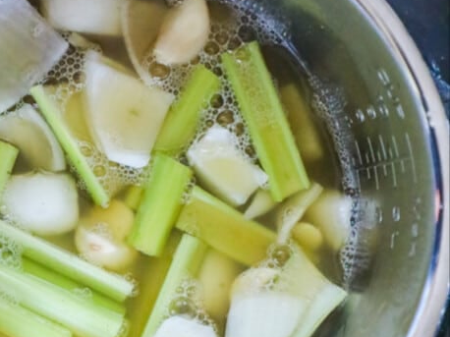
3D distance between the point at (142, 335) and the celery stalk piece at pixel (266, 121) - 4 inches.
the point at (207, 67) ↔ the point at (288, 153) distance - 2 inches.
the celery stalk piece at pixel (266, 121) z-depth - 22 inches.
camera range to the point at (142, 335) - 22 inches.
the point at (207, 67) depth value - 22 inches.
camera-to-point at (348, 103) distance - 22 inches.
